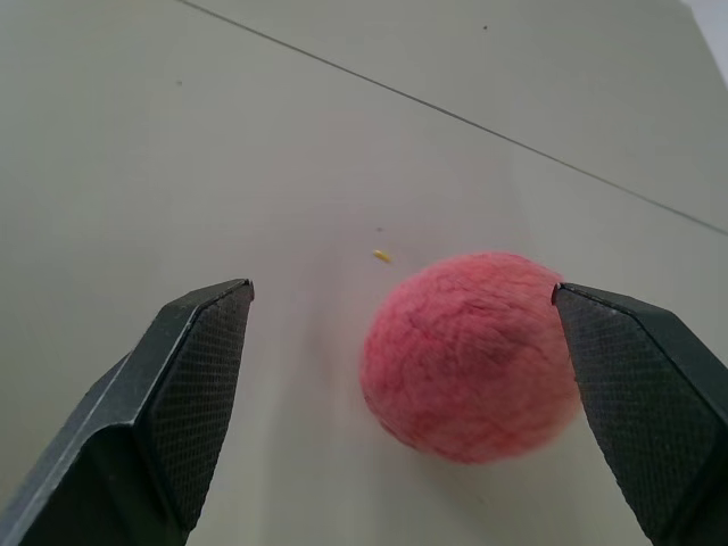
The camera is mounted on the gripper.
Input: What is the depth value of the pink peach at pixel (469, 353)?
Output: roughly 10.8 cm
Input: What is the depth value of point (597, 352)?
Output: roughly 8.4 cm
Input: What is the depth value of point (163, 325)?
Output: roughly 7.0 cm
